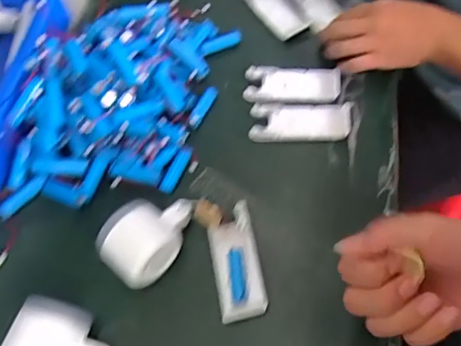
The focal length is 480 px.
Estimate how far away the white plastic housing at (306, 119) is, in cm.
53.7
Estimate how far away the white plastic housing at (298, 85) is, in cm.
55.2
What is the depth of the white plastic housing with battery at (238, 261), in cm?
44.6
